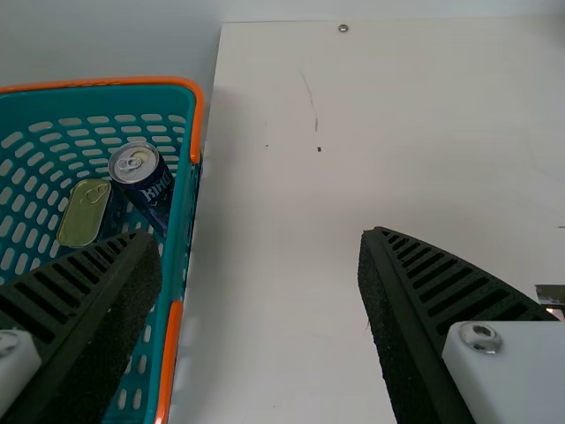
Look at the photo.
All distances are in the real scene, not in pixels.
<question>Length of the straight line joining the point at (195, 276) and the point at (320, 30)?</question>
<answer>roughly 369 mm</answer>
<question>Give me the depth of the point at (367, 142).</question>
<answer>Somewhere near 384 mm.</answer>
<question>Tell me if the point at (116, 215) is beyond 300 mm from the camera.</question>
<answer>Yes</answer>
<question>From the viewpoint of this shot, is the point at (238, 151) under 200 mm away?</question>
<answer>No</answer>
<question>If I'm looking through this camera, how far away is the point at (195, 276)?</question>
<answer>Maybe 322 mm.</answer>
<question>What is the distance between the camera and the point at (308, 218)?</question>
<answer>About 345 mm from the camera.</answer>
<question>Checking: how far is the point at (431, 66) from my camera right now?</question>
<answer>I'd say 435 mm.</answer>
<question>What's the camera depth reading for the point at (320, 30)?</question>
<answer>It's about 472 mm away.</answer>
